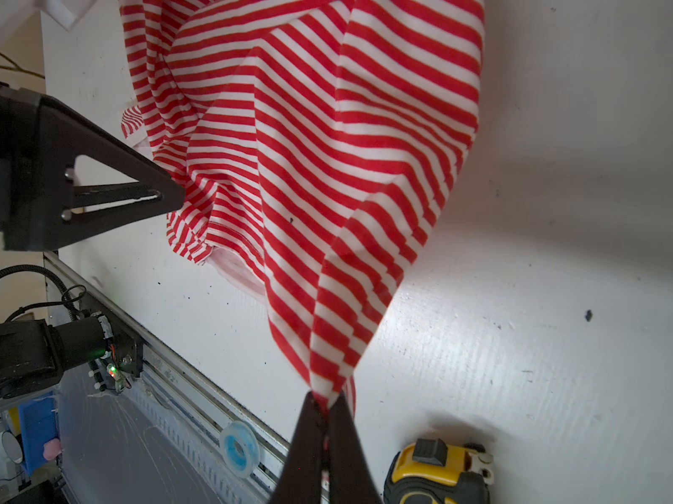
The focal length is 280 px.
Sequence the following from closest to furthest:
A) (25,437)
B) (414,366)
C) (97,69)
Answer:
(414,366) < (97,69) < (25,437)

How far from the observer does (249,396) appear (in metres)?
0.30

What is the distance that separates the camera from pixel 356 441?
0.235 ft

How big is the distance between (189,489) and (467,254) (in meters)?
0.46

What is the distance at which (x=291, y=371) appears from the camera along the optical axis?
10.23 inches

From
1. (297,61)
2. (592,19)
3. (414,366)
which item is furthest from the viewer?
(414,366)

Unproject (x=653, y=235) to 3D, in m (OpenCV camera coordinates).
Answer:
(0.144, -0.007, 0.135)

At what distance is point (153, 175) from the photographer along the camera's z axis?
0.598ft

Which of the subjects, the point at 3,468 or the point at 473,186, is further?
the point at 3,468

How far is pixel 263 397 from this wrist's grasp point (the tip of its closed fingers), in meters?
0.22

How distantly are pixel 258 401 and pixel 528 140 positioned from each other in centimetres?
30.3

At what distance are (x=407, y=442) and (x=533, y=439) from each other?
0.08 m

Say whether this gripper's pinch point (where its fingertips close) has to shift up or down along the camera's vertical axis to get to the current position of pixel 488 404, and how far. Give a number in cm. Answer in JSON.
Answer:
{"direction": "down", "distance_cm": 4.0}

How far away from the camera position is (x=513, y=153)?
15.5cm

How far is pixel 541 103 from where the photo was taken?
0.481ft

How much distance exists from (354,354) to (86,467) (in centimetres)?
86.6

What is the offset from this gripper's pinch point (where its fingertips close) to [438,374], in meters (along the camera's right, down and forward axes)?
(0.073, 0.028, 0.098)

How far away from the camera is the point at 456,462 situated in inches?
6.89

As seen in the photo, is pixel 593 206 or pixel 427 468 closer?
pixel 593 206

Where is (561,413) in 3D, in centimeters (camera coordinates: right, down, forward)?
(12.3, 8.3, 16.3)

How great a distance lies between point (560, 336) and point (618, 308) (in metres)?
0.03

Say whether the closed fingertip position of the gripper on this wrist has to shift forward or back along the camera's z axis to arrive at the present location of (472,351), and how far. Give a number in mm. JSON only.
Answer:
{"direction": "forward", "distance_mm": 86}

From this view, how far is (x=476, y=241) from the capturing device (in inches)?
6.73

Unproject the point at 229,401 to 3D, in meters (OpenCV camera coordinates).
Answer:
(-0.120, 0.157, 0.314)

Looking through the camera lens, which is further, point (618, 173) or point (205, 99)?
point (205, 99)

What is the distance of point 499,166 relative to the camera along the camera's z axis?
0.523 feet

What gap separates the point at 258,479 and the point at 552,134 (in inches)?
14.89
